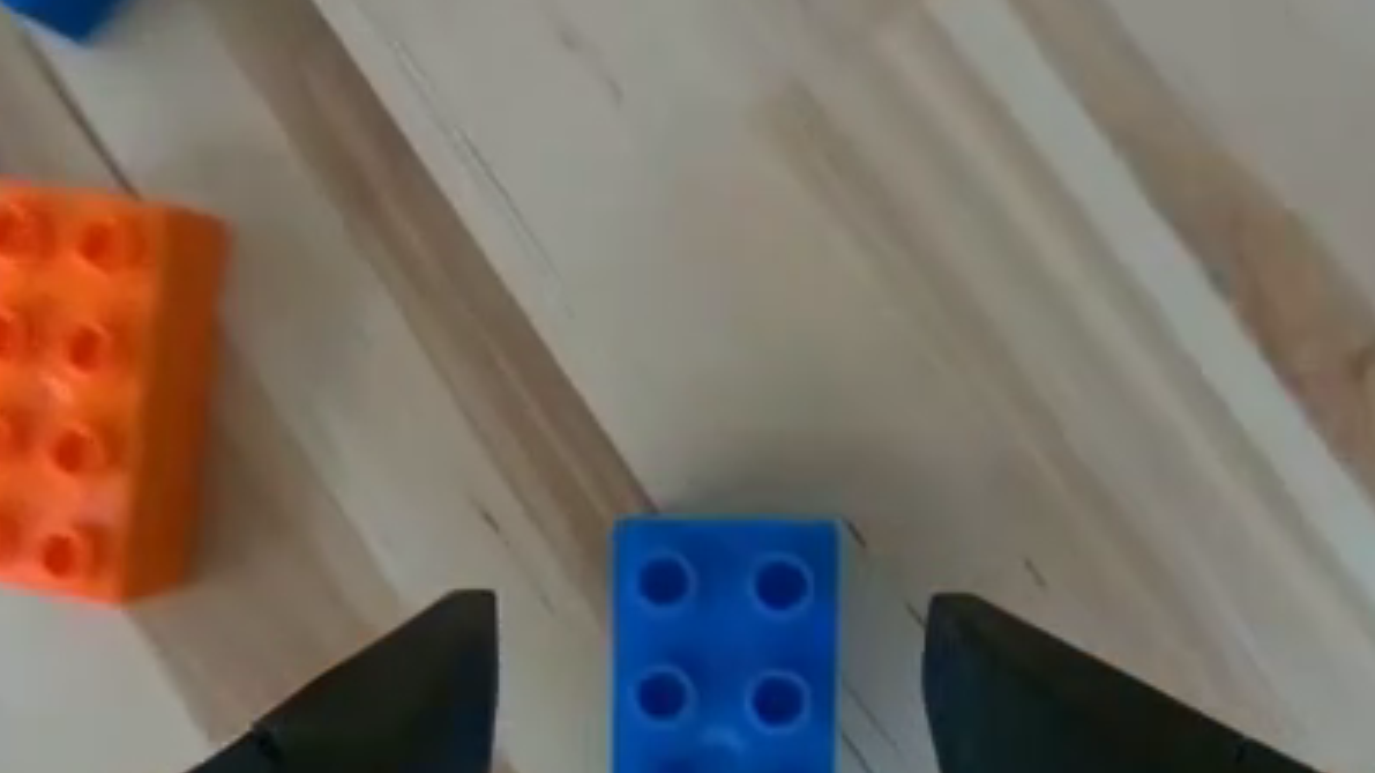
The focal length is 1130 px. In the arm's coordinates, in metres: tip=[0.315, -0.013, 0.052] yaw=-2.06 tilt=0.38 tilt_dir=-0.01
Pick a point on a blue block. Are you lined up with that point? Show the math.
Blue block: pixel (722, 729)
Going straight down, the gripper lands at: (761, 592)
Gap right in the image: about -0.006 m
Gap up in the image: about -0.019 m
Image right, in the arm's axes = (cos(yaw), sin(yaw)) = (cos(-2.06), sin(-2.06)) = (-0.470, -0.883)
Image up, in the arm's axes = (-sin(yaw), cos(yaw)) = (0.883, -0.470)
Move = gap right * image right + gap up * image up = -0.006 * (-0.470, -0.883) + (-0.019) * (0.883, -0.470) = (-0.014, 0.014) m
Goal = tip + move = (0.315, -0.013) + (-0.014, 0.014) = (0.301, 0.001) m
Distance to move = sqrt((-0.014)^2 + 0.014^2) = 0.01980 m
Lined up (within 0.02 m)? 0.01980 < 0.02, so yes
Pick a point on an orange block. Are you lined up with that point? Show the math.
Orange block: pixel (81, 389)
Going straight down, the gripper lands at: (761, 592)
Gap right in the image: about -0.102 m
Gap up in the image: about 0.028 m
Image right, in the arm's axes = (cos(yaw), sin(yaw)) = (cos(-2.06), sin(-2.06)) = (-0.470, -0.883)
Image up, in the arm's axes = (-sin(yaw), cos(yaw)) = (0.883, -0.470)
Move = gap right * image right + gap up * image up = -0.102 * (-0.470, -0.883) + 0.028 * (0.883, -0.470) = (0.073, 0.077) m
Goal = tip + move = (0.315, -0.013) + (0.073, 0.077) = (0.388, 0.064) m
Distance to move = sqrt(0.073^2 + 0.077^2) = 0.106 m
Lined up (within 0.02 m)? 0.106 >= 0.02, so no
